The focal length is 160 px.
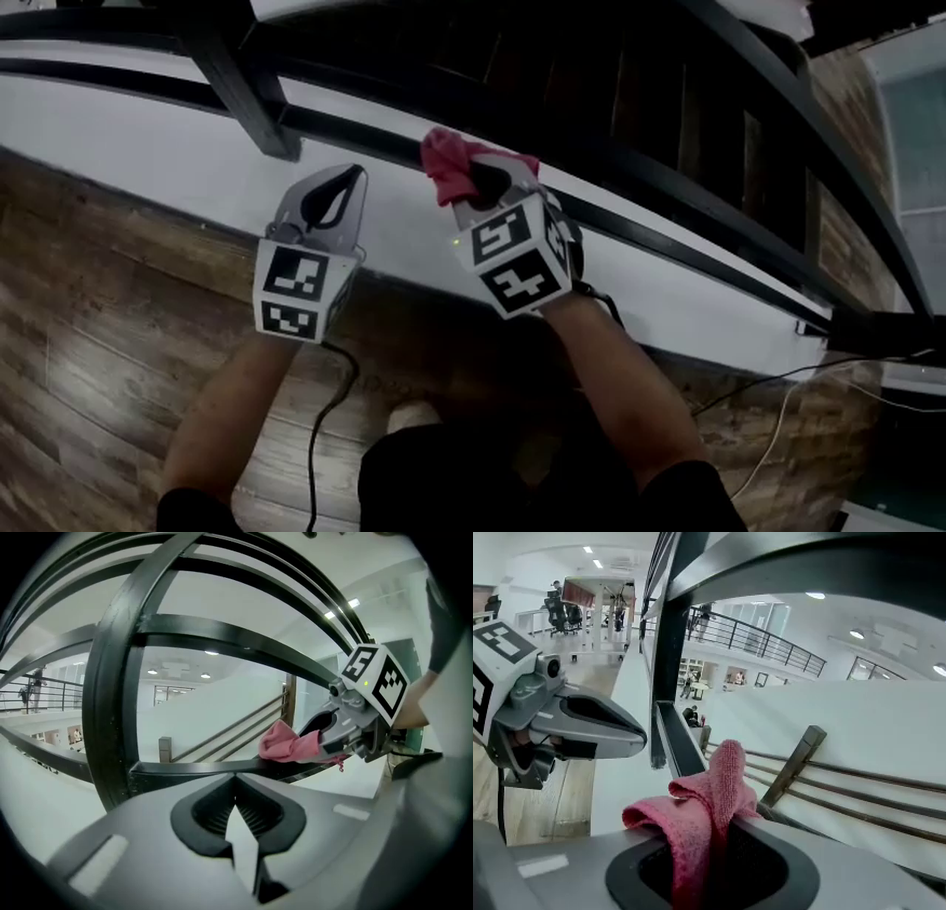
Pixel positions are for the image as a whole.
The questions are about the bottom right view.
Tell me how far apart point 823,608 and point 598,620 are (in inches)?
242.67

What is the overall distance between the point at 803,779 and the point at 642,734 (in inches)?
61.02

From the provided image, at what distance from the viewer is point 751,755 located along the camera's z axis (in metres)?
2.003

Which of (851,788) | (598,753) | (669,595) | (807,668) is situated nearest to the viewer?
(598,753)

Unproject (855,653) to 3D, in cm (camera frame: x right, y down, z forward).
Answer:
(536.9, -267.5, 458.2)

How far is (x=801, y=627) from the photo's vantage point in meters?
4.614

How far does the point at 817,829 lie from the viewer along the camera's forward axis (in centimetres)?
106.1

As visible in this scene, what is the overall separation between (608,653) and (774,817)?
2.240 metres

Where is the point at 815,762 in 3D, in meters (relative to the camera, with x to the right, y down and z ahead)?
(0.908, 0.346, 1.210)

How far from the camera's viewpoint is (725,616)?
3.830 meters

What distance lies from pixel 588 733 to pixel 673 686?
0.501 feet

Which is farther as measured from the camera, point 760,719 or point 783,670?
point 783,670

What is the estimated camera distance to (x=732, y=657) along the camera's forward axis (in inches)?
165.22

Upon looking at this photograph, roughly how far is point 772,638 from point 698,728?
3.713 meters

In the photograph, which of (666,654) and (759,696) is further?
(759,696)

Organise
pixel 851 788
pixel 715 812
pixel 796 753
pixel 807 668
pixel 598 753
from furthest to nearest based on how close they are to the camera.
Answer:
pixel 807 668
pixel 796 753
pixel 851 788
pixel 598 753
pixel 715 812

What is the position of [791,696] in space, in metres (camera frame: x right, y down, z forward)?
(0.807, -0.254, 1.510)

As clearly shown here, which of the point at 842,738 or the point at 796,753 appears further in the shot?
the point at 796,753

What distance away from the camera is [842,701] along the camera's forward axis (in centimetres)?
105.0

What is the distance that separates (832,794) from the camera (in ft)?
3.326

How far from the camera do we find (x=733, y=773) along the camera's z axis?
0.091 m

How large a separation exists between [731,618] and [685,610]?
453.4 centimetres

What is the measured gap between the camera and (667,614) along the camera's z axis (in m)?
0.196
